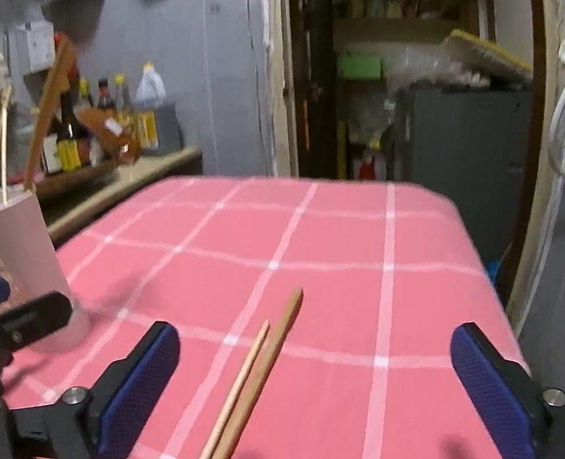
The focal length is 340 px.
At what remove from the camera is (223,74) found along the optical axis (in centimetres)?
79.7

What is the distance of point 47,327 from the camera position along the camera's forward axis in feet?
0.423

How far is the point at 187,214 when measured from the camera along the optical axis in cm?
42.3

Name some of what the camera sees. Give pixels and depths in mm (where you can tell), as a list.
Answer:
- open doorway [398,52]
- holder [12,267]
- counter [122,184]: 641 mm

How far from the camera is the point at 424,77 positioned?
106.7cm

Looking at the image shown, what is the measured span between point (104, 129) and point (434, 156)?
40.37 inches

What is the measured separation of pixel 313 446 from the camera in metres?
0.154

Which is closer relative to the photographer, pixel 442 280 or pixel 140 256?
pixel 442 280

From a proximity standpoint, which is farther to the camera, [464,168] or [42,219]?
[464,168]

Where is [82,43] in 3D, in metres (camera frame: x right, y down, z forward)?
(-0.682, -0.609, 0.860)

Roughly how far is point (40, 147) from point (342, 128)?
5.618ft

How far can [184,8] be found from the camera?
0.736m

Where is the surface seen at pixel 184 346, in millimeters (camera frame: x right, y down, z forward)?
(-74, 86, 233)

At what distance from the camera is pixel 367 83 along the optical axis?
71.56 inches

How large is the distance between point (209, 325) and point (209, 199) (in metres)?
0.241

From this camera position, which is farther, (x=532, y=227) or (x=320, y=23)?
(x=320, y=23)

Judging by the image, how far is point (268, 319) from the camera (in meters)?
0.254

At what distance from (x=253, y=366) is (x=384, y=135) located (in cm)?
169.0
